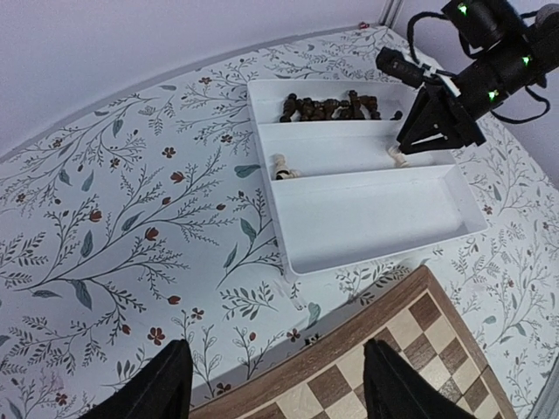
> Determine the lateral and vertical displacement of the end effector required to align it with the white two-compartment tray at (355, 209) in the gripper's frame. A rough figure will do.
Right by 9 cm, then down by 6 cm.
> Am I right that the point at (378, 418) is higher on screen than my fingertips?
Nope.
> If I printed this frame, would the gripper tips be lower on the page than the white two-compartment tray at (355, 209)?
Yep.
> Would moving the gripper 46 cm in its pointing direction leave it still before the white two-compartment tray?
Nope.
